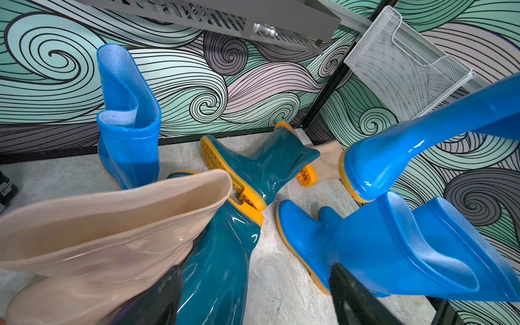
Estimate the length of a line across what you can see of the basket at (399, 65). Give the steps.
Physical size ≈ 26.5 cm
Opposite edges: (361, 37), (443, 100)
Apparent size = √((443 - 361)² + (100 - 37)²) = 103 px
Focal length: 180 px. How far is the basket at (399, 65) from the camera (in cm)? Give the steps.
Depth = focal length × physical size / apparent size = 180 × 26.5 / 103 = 46.3 cm
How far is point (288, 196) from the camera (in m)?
0.575
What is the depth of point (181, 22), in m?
0.224
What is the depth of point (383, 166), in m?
0.255
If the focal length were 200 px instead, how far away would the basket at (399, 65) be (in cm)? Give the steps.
Depth = focal length × physical size / apparent size = 200 × 26.5 / 103 = 51.5 cm
